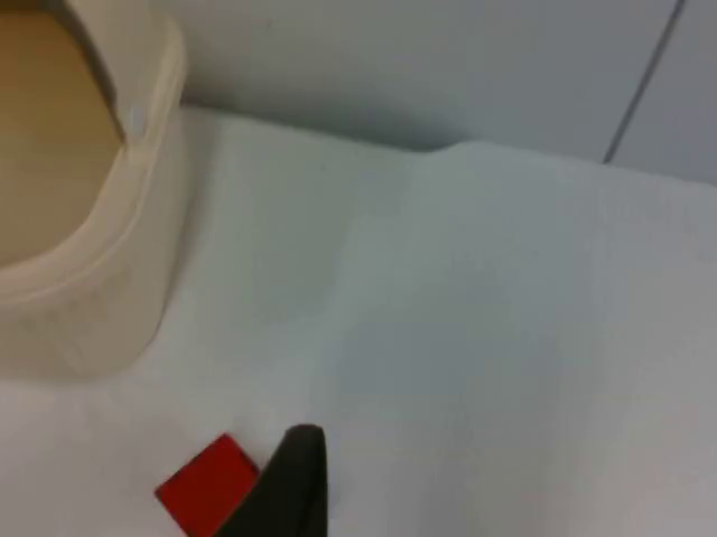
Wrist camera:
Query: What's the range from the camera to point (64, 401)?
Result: Estimated at 44.4 centimetres.
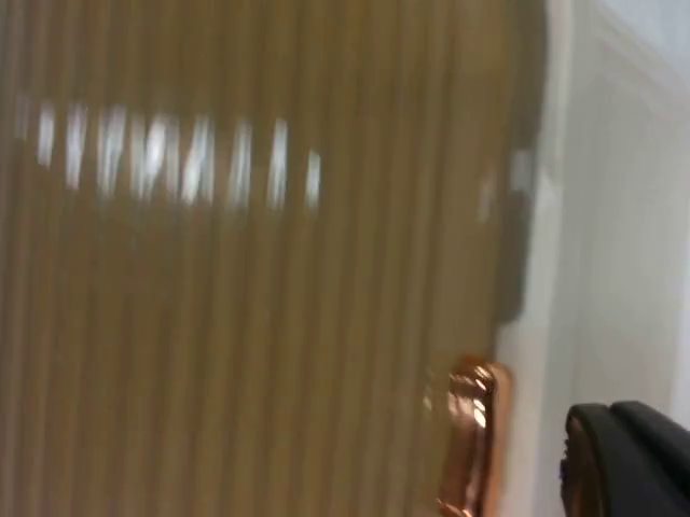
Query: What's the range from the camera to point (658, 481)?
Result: Estimated at 11.2 centimetres.
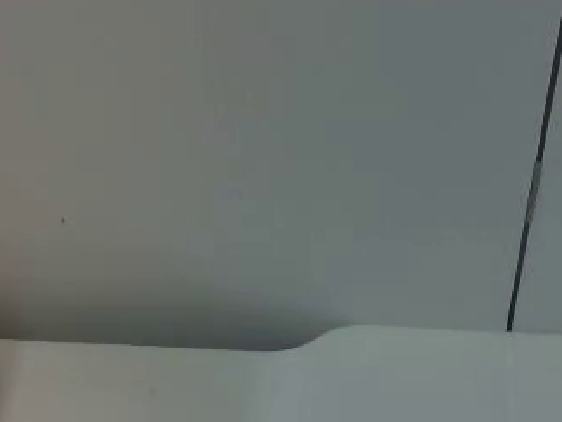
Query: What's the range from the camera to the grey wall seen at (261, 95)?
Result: Estimated at 59.5 centimetres.
